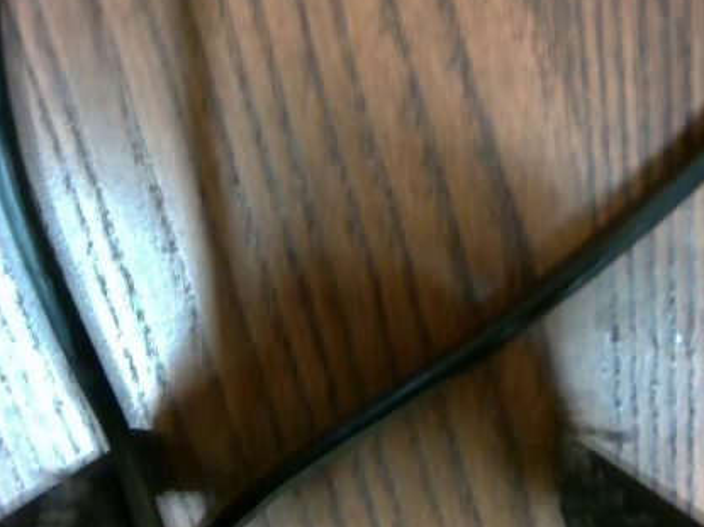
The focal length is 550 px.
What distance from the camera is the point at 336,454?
0.308ft

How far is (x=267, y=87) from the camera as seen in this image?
81mm

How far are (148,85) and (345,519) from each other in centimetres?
8.0

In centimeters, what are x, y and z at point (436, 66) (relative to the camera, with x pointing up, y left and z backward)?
(2.8, -1.2, -7.9)

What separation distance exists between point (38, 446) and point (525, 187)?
9.3 centimetres

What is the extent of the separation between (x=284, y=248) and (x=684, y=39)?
0.217 feet

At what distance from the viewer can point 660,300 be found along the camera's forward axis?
0.087 meters

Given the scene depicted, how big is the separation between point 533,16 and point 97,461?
0.089 metres

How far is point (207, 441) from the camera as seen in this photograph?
9.5 centimetres

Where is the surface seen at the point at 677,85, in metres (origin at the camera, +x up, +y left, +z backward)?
(0.026, -0.048, -0.079)

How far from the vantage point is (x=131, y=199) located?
85mm

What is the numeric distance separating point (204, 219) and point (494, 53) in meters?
0.050

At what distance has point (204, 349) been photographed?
0.091 m

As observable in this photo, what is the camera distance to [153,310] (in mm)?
90

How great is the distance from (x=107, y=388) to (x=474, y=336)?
0.202 feet

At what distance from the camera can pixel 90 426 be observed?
0.313 ft

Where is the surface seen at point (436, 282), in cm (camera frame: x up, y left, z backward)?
(-0.3, -1.3, -8.7)

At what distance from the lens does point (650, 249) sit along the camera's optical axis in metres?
0.085
